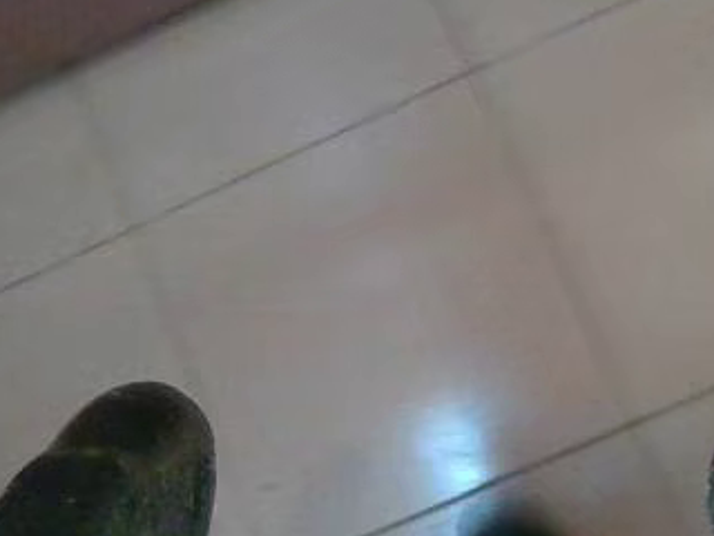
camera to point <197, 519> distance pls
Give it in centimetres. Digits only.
9.8
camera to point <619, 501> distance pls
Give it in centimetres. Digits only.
62.6
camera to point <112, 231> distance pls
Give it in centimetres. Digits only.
73.1
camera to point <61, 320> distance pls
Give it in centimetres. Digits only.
73.1
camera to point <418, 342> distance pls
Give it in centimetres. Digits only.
67.0
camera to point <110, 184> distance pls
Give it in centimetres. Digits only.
73.6
